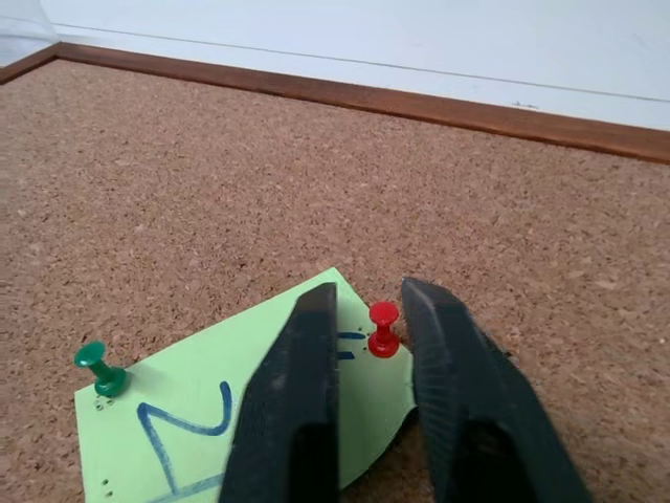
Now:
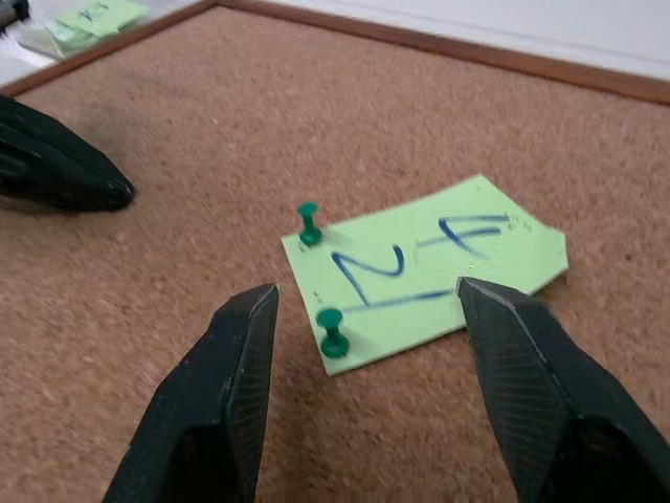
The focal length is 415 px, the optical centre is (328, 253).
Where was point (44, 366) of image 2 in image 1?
out of view
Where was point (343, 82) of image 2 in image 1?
[187, 144]
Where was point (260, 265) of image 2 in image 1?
[38, 439]
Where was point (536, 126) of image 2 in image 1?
[401, 179]
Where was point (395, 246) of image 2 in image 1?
[222, 383]
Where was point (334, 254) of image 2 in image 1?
[141, 407]
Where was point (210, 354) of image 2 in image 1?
on the gripper
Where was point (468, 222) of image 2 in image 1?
hidden
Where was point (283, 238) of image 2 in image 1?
[76, 388]
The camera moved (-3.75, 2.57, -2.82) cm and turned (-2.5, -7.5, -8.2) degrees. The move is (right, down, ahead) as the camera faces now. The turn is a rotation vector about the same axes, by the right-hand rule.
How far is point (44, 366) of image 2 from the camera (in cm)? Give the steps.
Same point in image 1: out of view, so can't triangulate
Depth by eye ≈ 11.5 cm
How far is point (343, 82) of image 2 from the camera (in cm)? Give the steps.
Same point in image 1: (187, 144)
Lens distortion: small
Corrected for the turn = (187, 144) rotated by (2.5, 7.5, 8.2) degrees = (261, 113)
Shift in x = 261 - 343 = -82 px
Pixels from centre = 261 - 328 = -67 px
Depth = (focal length · move right - pixels from centre · move ahead) / shift = (415 · (-3.75) - (-67) · (-2.82)) / (-82) = (-1556.25 - 188.94) / (-82) = -1745.19 / (-82) = 21.3 cm
